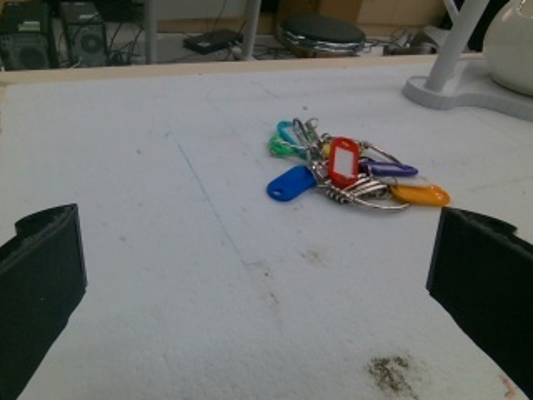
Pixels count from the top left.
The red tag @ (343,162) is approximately 2.2 cm in width.
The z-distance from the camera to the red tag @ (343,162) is 26.6 cm.
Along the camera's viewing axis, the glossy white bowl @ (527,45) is 38.6 cm out.
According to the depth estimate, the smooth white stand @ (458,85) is 42.2 cm from the camera.
